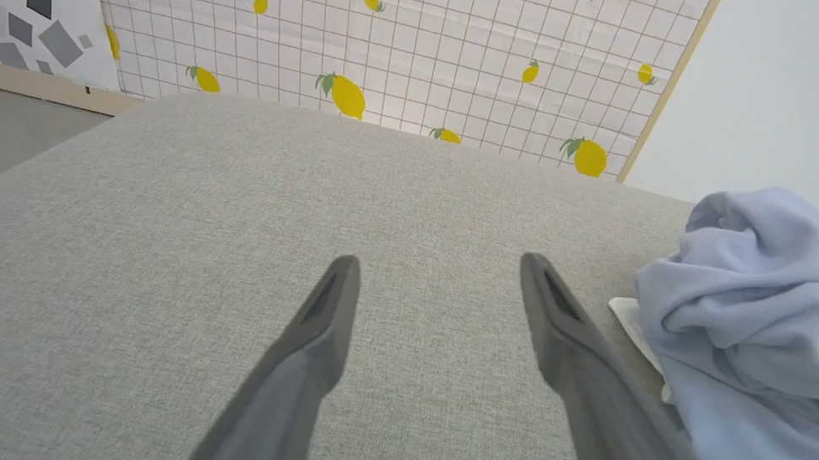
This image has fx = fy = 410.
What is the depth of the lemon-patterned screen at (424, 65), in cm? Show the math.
Real size ≈ 126.3 cm
Edges: (118, 65), (683, 65)
Size in pixels = 683 - 118 = 565 px
Depth = focal length · real size / size in pixels = 410 · 126.3 / 565 = 91.7 cm
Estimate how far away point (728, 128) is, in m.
1.07
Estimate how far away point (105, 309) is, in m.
0.20
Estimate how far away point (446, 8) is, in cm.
81.6
